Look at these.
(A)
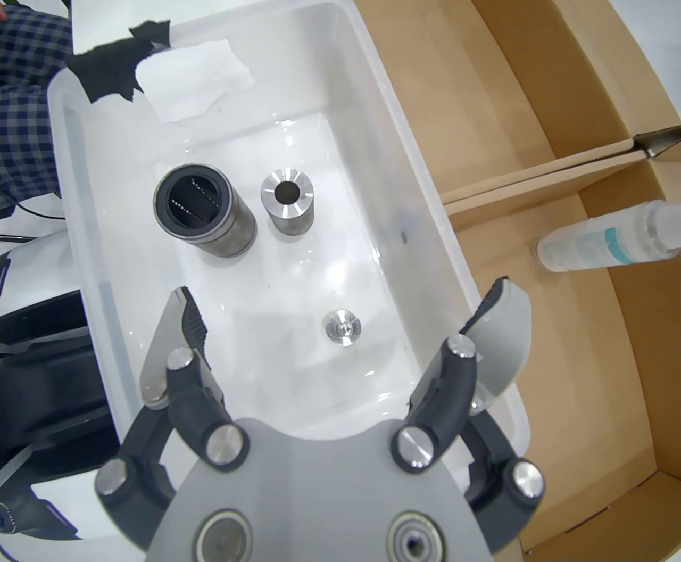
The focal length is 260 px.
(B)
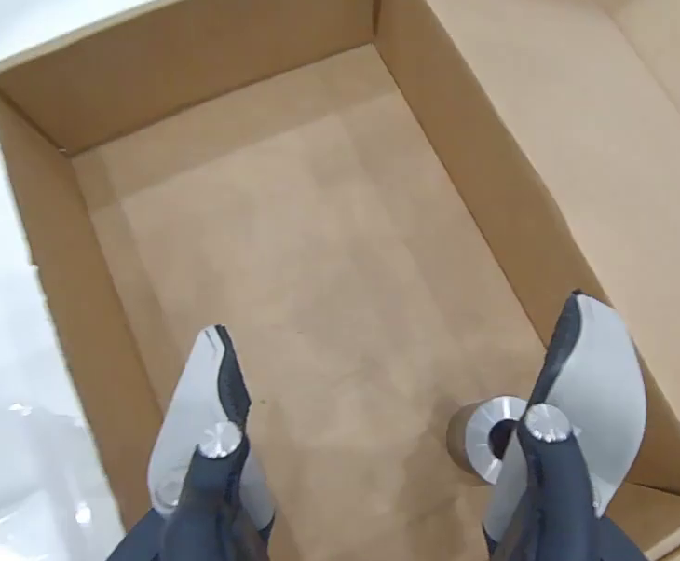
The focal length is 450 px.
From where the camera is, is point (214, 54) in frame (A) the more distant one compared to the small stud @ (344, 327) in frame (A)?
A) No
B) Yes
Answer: A
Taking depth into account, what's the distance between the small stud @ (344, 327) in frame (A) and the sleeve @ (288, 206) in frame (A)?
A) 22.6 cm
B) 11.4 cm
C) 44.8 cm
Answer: B
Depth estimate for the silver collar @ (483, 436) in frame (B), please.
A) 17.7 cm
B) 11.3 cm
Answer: A
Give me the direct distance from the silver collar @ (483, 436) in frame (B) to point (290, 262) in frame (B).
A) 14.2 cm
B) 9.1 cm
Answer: A
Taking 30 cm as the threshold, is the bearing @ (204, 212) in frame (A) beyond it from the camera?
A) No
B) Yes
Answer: A
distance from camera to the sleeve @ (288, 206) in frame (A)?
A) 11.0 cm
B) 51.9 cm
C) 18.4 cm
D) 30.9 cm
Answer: C
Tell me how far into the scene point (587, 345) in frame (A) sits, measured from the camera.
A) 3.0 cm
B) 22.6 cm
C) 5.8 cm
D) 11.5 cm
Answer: B
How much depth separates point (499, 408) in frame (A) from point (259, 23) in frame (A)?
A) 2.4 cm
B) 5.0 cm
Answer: A
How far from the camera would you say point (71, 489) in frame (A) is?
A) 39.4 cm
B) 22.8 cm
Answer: A
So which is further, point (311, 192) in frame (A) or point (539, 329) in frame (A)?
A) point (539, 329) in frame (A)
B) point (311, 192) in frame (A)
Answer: A
